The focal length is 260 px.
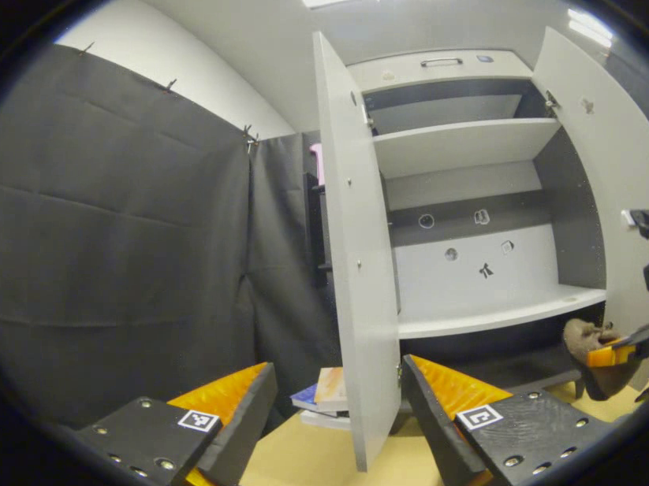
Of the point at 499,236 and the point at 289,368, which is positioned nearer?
the point at 499,236

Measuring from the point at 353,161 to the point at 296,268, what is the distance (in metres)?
0.855

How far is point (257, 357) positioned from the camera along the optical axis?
105.9cm

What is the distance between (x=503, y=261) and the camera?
23.04 inches

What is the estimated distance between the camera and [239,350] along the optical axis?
3.194 feet

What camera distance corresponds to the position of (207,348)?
0.847 meters

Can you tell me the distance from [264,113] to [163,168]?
185.4cm

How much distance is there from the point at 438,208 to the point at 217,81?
80.54 inches

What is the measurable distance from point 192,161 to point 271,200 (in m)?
0.450

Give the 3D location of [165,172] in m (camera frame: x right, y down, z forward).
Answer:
(-0.644, -0.318, 0.830)

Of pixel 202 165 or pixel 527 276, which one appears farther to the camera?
pixel 202 165

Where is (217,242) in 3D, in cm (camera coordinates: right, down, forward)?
(-47.0, -0.2, 103.2)

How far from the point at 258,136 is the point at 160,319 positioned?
1.363 m

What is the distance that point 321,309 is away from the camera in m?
1.068

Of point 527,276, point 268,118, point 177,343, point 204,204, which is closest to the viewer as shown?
point 527,276

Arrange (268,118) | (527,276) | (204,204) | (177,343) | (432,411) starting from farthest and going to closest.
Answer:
1. (268,118)
2. (204,204)
3. (177,343)
4. (527,276)
5. (432,411)

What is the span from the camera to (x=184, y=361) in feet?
2.436

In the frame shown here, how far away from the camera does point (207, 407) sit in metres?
0.085

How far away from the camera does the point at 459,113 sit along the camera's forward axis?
0.587 meters

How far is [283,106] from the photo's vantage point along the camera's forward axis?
2.581 m

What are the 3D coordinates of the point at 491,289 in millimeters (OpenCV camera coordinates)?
(470, 153, 588)

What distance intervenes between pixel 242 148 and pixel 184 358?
125.3cm

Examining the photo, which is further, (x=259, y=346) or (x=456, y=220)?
(x=259, y=346)
